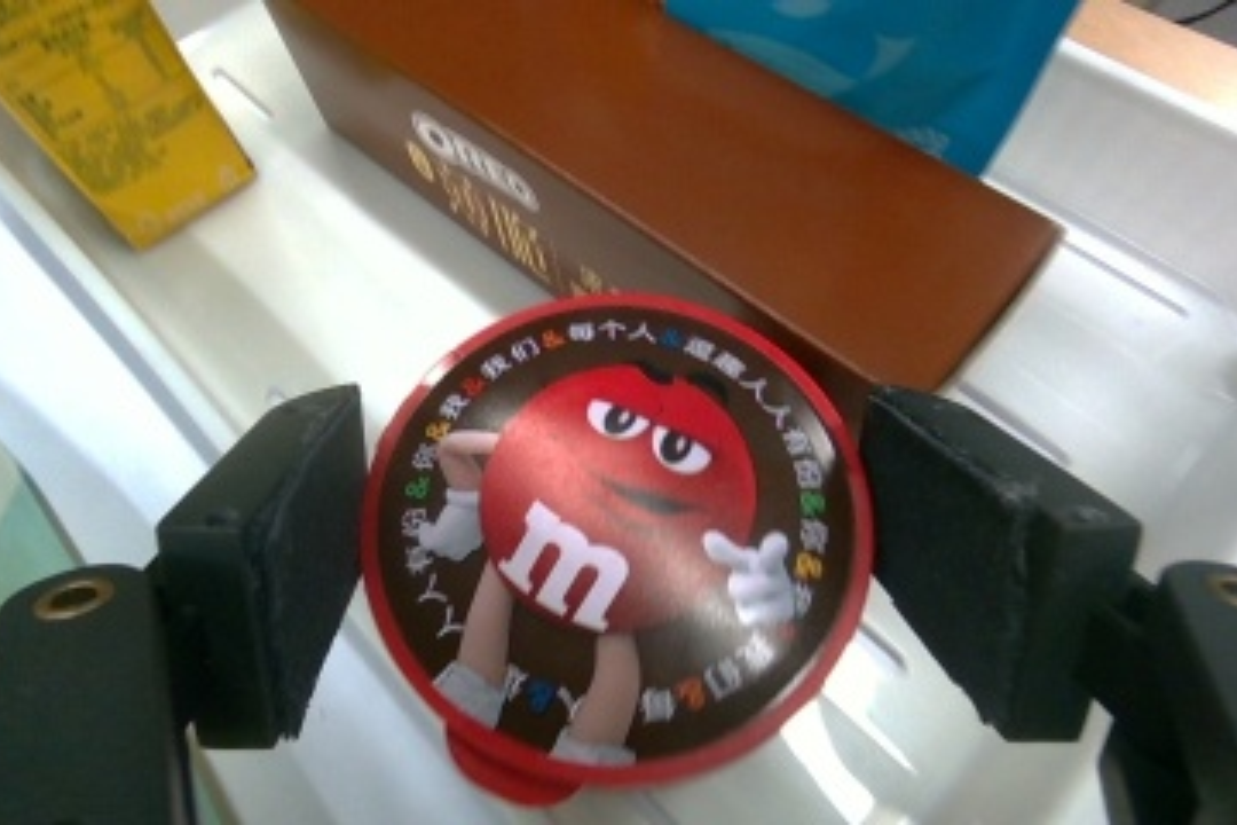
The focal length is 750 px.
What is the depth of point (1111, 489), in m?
0.165
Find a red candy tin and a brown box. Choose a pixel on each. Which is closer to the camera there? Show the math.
Red candy tin: pixel (616, 534), depth ≈ 8.4 cm
Brown box: pixel (647, 170), depth ≈ 14.3 cm
Comparison: 8.4 < 14.3
Closer to the camera: red candy tin
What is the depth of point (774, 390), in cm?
9.1
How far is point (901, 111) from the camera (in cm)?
16.2
